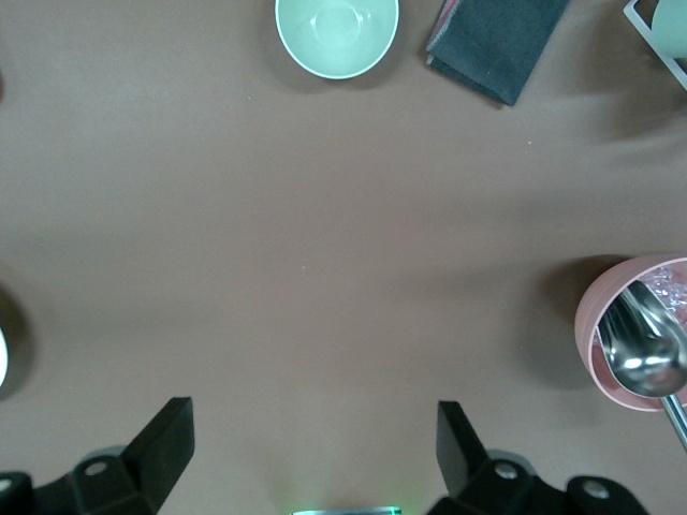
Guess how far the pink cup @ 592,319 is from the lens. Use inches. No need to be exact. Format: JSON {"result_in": 19}
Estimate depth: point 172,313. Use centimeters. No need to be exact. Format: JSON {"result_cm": 55}
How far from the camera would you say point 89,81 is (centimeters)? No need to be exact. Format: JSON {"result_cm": 46}
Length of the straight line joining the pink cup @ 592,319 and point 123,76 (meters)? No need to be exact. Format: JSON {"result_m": 0.60}
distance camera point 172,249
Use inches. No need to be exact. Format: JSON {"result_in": 21}
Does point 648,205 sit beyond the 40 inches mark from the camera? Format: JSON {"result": false}
